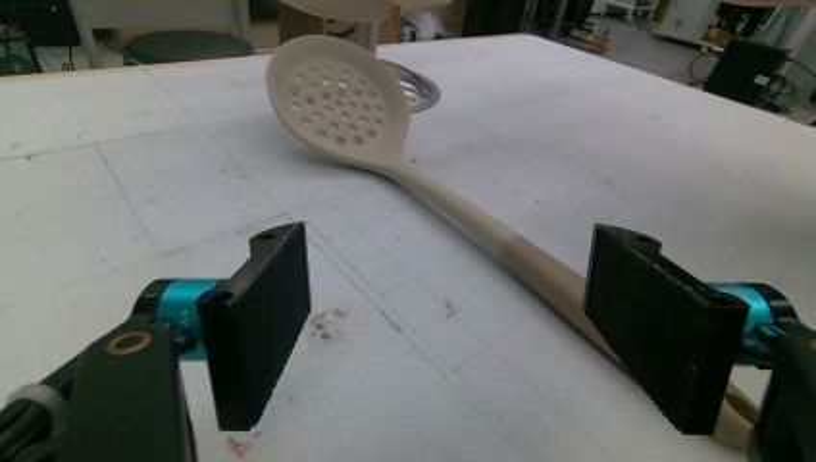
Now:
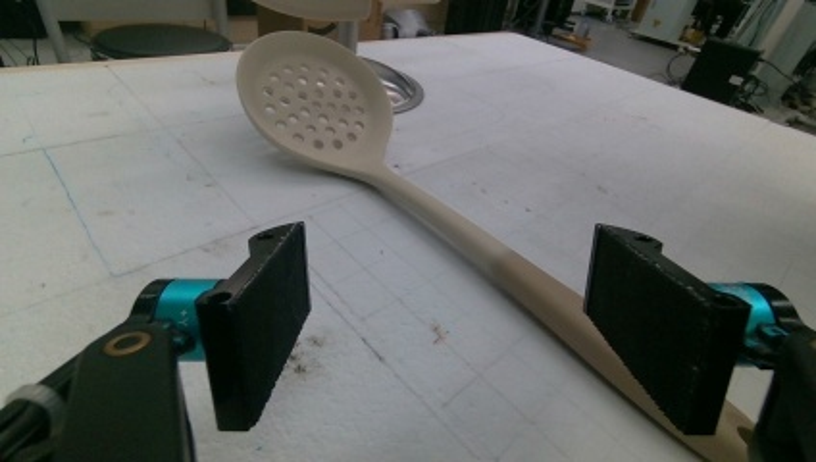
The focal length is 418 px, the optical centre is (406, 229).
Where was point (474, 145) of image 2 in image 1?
[487, 142]
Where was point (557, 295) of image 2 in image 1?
[562, 278]
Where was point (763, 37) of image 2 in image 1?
[790, 35]
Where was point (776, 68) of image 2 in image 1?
[804, 67]
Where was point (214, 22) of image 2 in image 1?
[237, 27]
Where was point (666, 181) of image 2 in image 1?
[675, 177]
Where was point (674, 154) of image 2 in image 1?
[685, 152]
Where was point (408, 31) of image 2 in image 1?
[426, 34]
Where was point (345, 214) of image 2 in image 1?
[365, 204]
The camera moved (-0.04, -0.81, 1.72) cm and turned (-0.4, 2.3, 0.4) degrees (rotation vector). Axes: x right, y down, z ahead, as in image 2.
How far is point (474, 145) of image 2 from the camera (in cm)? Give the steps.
In image 1: (487, 142)
Lens distortion: small
With the camera's turn undone = (487, 142) rotated by (0.4, -2.3, -0.4) degrees = (469, 139)
Disparity in y = 139 - 145 = -6 px, too small to triangulate
Estimated depth ≈ 32.8 cm
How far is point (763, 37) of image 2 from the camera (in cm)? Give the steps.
In image 1: (790, 35)
Lens distortion: small
With the camera's turn undone = (790, 35) rotated by (0.4, -2.3, -0.4) degrees = (760, 36)
Disparity in x = 760 - 763 = -3 px, too small to triangulate
Estimated depth ≈ 282.6 cm
